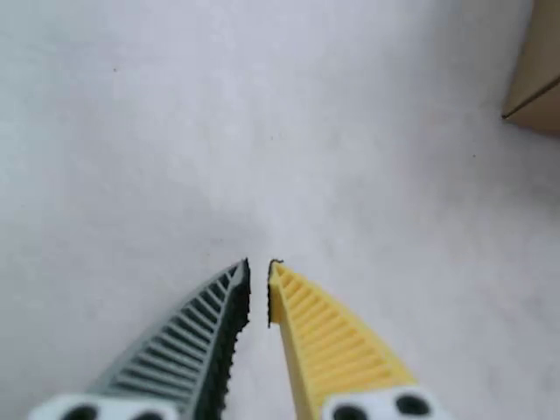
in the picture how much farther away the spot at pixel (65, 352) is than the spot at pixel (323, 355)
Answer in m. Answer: 0.073
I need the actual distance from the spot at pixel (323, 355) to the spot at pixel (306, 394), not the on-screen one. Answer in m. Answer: 0.012
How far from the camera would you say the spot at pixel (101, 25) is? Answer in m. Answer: 0.185
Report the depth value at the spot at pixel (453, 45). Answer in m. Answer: 0.168
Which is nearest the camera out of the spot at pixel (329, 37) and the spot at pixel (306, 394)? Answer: spot at pixel (306, 394)
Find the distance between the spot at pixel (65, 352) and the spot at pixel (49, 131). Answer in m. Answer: 0.097
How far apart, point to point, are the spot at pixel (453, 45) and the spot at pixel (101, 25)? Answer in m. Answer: 0.159
